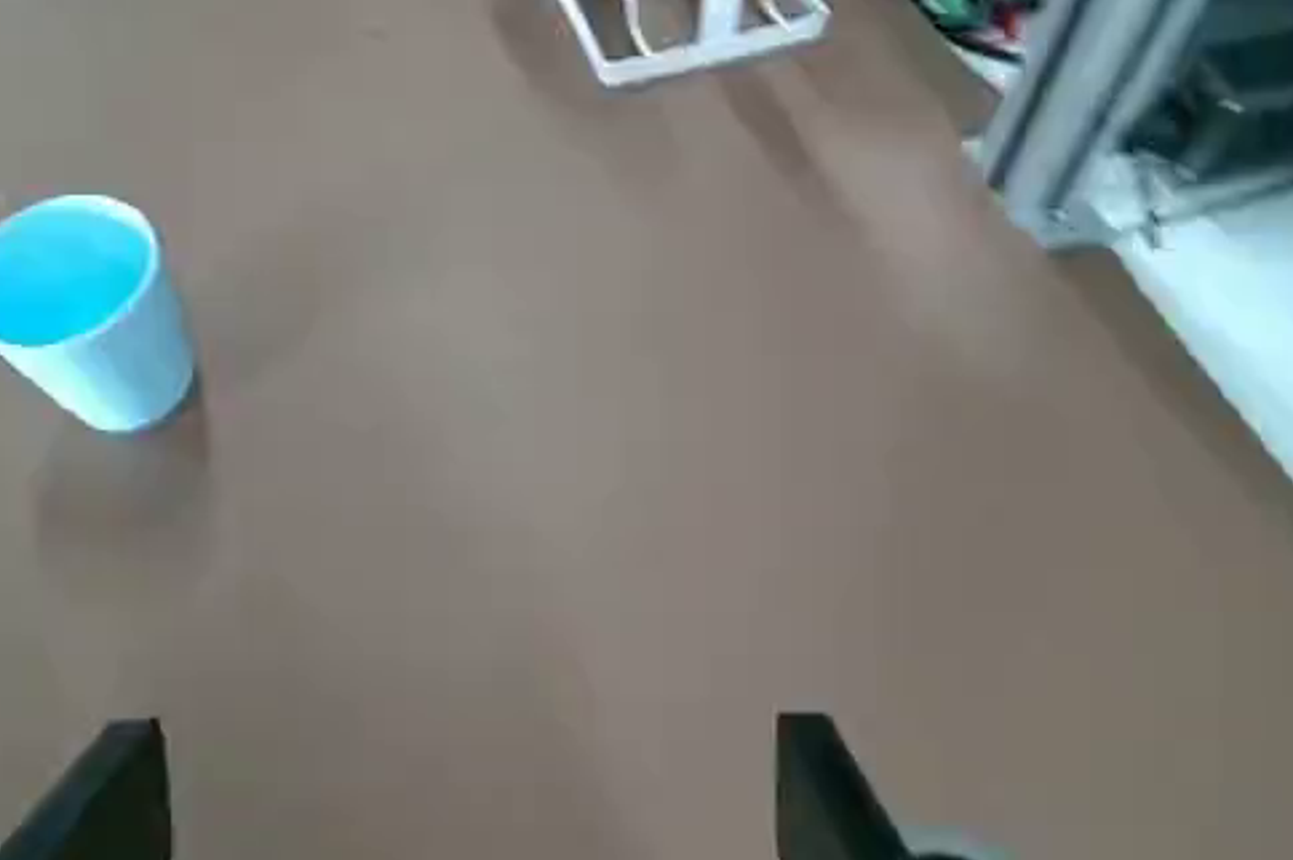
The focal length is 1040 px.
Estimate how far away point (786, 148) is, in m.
0.536
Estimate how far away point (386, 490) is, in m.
0.438
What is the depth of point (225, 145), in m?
0.554
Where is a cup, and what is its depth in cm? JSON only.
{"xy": [68, 295], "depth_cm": 44.7}
